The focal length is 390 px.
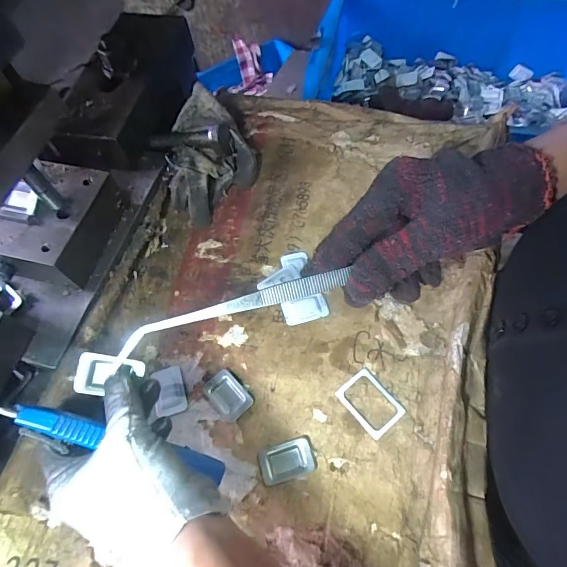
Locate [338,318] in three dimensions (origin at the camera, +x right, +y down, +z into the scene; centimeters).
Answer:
(5.0, 3.2, 35.3)

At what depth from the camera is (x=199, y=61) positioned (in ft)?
5.451

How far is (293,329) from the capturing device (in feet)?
1.136

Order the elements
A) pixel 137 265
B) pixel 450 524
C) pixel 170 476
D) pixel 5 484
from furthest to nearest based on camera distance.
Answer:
1. pixel 137 265
2. pixel 5 484
3. pixel 450 524
4. pixel 170 476

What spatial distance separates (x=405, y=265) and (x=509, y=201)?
0.077m

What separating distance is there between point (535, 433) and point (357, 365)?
0.465ft

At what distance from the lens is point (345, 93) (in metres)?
0.738

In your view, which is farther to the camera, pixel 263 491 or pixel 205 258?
pixel 205 258

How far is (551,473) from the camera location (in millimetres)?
200

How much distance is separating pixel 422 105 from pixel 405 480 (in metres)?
0.566

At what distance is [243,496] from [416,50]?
84.9 cm

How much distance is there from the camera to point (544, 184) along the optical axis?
262 mm

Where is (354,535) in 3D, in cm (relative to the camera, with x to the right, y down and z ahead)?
(5.0, 17.8, 26.6)

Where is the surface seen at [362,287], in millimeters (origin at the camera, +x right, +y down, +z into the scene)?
(53, 3, 259)

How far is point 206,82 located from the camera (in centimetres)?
152.1

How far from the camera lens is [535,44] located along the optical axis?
0.746 meters

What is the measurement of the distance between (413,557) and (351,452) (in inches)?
3.06

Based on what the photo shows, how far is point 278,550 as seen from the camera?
0.875ft

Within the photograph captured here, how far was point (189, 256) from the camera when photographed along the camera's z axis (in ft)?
1.279

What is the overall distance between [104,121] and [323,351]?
1.000ft

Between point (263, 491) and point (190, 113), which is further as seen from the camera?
point (190, 113)

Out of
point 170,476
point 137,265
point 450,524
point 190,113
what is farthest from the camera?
point 190,113

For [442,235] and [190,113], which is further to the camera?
[190,113]
